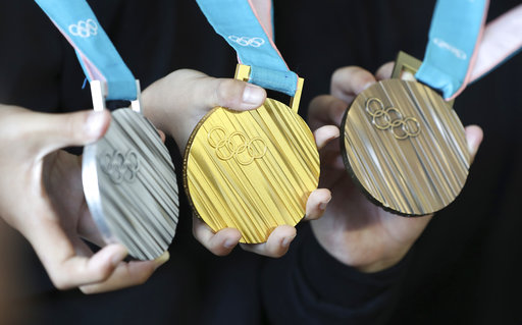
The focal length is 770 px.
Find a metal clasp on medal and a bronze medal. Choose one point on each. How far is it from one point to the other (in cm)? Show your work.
Metal clasp on medal: pixel (246, 77), depth: about 49.0 cm
Bronze medal: pixel (405, 147), depth: about 53.9 cm
Difference in the image plane: about 11.8 cm
Depth difference = 53.9 - 49.0 = 4.9 cm
Straight-line distance = sqrt(difference in the image plane^2 + depth difference^2) = sqrt(11.8^2 + 4.9^2) = 12.8 cm
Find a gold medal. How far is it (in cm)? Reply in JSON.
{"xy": [251, 167], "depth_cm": 48.6}
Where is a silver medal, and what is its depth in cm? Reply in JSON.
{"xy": [131, 184], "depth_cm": 42.7}
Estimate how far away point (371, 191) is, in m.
0.511
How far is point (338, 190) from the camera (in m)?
0.646
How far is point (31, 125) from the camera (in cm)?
40.8
